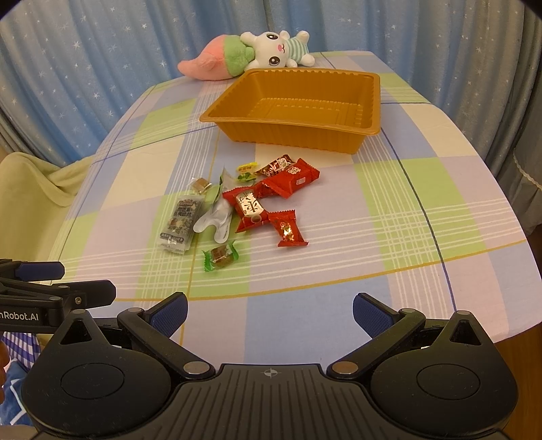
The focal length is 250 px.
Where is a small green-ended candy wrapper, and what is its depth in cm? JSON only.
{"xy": [223, 256], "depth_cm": 27.8}
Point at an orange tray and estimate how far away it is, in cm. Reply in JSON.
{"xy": [322, 109], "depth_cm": 43.6}
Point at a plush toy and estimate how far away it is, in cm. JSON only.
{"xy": [224, 58], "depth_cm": 52.5}
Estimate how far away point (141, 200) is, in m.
0.384
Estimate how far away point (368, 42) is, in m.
0.649
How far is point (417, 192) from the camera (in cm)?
29.7
